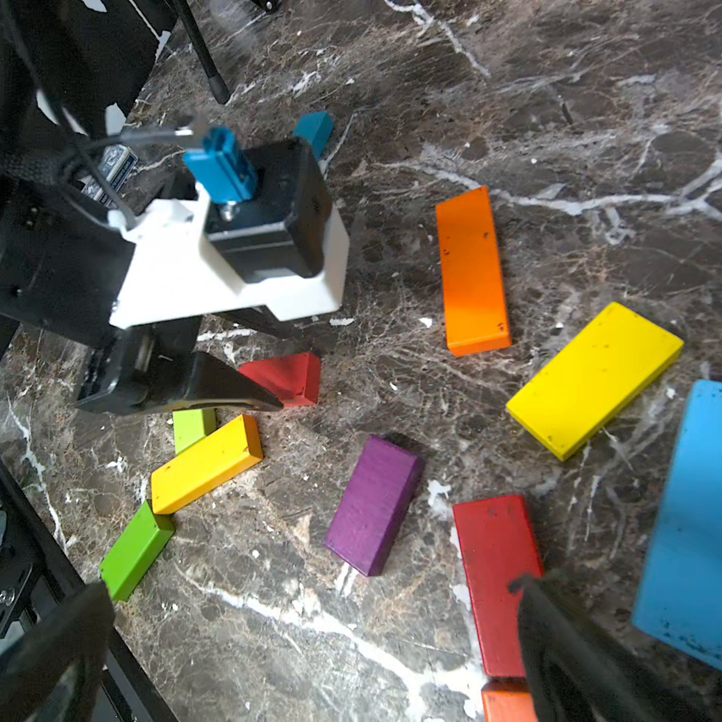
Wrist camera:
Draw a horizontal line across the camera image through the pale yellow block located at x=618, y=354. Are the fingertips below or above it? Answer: Below.
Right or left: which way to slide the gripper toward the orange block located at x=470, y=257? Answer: Right.
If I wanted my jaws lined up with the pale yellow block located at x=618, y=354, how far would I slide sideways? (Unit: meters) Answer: Right: 0.126 meters.
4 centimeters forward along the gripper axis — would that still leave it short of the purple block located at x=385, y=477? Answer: Yes.
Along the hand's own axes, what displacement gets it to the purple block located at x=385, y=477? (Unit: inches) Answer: Right: 1.5 inches; down: 1.8 inches; forward: 3.8 inches.
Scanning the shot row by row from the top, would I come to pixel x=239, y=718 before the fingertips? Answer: No.
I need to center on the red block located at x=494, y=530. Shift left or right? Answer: Right.
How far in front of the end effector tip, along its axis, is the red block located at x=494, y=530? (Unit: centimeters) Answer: 6.1 centimeters.
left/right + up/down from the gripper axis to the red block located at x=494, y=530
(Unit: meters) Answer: Right: 0.077 meters; down: 0.043 meters.
